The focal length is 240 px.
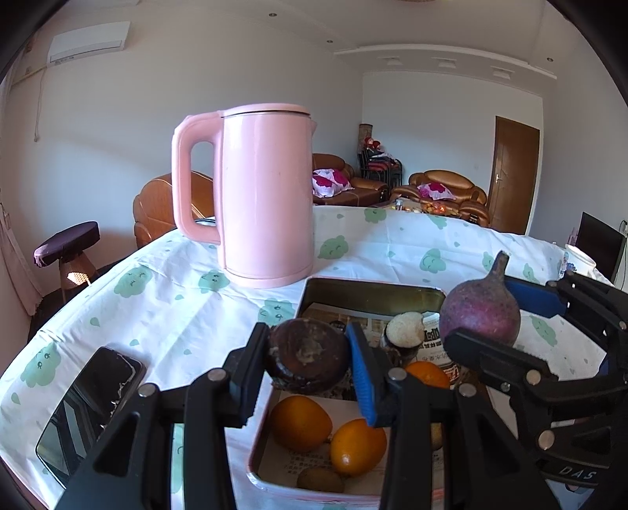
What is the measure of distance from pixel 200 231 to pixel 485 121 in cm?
461.2

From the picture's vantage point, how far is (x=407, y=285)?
0.233 m

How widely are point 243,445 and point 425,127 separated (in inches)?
184.02

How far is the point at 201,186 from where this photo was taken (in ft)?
3.716

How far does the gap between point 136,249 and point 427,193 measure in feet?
11.988

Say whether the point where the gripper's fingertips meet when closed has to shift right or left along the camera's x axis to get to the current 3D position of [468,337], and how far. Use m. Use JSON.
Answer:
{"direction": "right", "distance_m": 0.070}

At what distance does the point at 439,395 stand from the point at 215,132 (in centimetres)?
30.1

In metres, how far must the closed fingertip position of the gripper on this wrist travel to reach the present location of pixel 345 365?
0.038

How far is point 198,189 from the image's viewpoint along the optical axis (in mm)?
1112

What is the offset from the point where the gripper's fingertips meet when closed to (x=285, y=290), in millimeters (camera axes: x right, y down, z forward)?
(-28, -7, 174)

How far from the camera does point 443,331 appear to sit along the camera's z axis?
0.104 m

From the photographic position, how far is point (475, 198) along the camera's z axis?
290.3 centimetres

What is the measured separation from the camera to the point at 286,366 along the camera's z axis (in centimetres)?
9.1

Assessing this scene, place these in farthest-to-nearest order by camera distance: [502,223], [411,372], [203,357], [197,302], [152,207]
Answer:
1. [502,223]
2. [152,207]
3. [197,302]
4. [203,357]
5. [411,372]

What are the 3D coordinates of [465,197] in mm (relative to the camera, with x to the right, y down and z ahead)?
(2406, -1083, 2953)

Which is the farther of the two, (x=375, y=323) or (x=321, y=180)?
(x=321, y=180)

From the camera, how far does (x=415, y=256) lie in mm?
386

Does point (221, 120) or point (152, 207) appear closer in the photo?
point (221, 120)

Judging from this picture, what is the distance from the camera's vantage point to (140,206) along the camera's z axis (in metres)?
1.429

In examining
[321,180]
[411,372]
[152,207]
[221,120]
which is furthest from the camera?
[321,180]

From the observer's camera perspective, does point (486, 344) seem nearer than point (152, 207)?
Yes

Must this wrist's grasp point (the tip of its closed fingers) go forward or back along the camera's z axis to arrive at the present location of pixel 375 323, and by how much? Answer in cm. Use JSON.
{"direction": "forward", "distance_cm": 11.7}

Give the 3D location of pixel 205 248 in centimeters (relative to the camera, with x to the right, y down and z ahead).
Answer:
(-16.9, -3.2, 37.1)

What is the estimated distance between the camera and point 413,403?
61mm

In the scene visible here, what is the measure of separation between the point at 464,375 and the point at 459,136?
447.2cm

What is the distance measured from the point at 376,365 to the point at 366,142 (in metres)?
4.507

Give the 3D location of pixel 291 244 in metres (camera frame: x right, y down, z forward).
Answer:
(-0.020, -0.031, 0.305)
